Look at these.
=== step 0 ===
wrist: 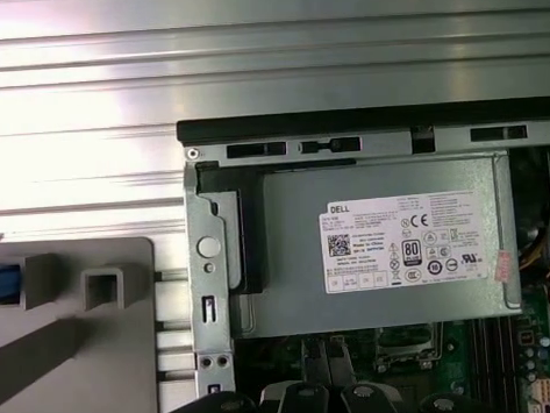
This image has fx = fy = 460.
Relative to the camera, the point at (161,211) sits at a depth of 376 millimetres.
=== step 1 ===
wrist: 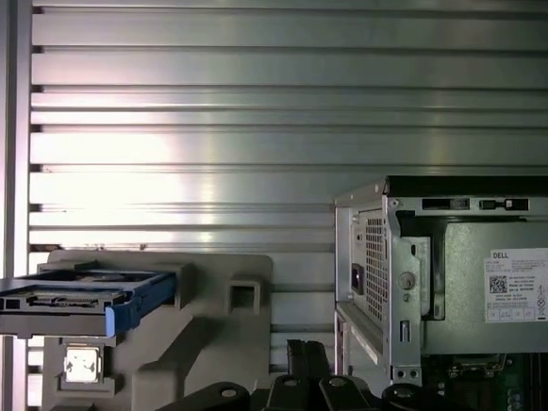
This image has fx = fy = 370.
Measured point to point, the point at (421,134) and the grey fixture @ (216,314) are 270 millimetres apart.
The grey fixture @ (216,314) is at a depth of 358 millimetres.
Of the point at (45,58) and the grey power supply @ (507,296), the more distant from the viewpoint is the point at (45,58).
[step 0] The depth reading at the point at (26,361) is 299 millimetres.
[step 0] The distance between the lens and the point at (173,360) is 374 millimetres.
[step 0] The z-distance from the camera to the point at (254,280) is 207 millimetres.
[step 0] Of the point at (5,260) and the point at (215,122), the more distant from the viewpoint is the point at (5,260).
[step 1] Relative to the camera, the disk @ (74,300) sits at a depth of 214 millimetres.
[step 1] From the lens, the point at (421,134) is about 373 millimetres away.
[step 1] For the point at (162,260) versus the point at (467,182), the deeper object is the point at (162,260).
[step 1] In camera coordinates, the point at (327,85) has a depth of 375 millimetres.
